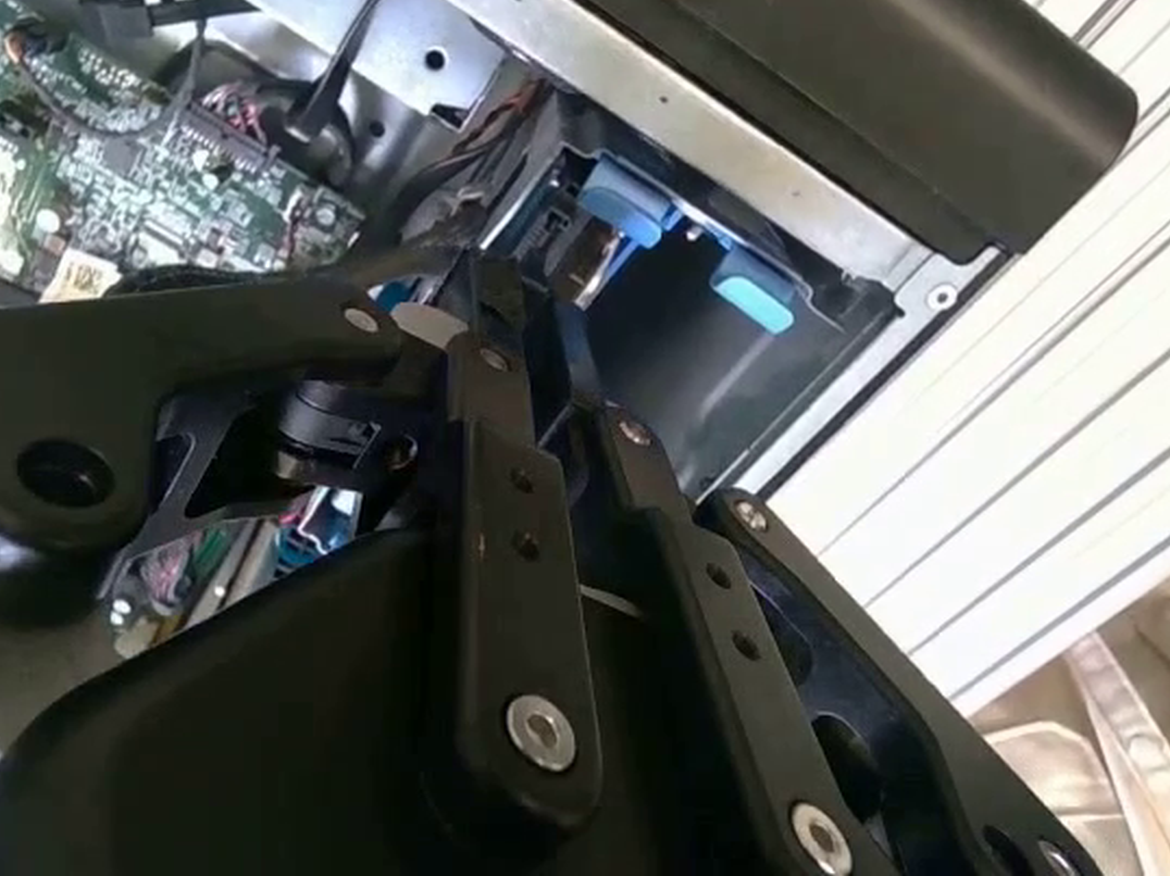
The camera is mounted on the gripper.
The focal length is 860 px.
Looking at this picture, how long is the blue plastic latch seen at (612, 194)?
0.017 m
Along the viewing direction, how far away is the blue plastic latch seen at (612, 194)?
0.156 m
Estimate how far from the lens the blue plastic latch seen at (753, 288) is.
0.160 m
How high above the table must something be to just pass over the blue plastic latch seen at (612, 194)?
0.156 m
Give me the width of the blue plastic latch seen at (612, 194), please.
0.010 m
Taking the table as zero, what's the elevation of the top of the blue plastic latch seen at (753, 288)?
0.157 m
